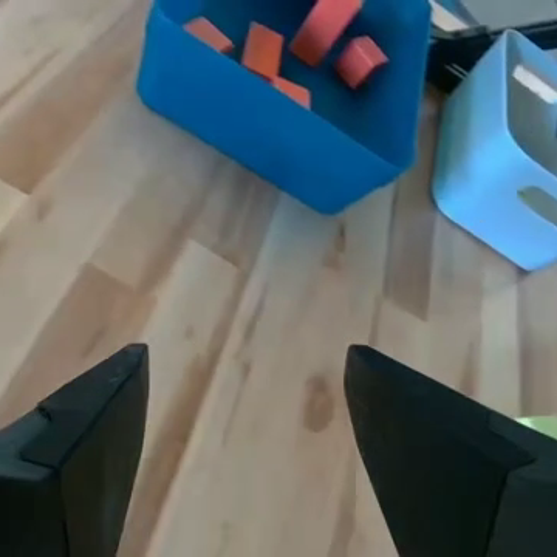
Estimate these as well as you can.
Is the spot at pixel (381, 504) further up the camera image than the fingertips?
no
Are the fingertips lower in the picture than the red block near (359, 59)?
yes
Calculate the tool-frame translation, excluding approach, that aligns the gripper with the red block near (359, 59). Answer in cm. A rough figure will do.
12 right / 9 up
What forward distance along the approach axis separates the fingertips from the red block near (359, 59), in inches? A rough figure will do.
15
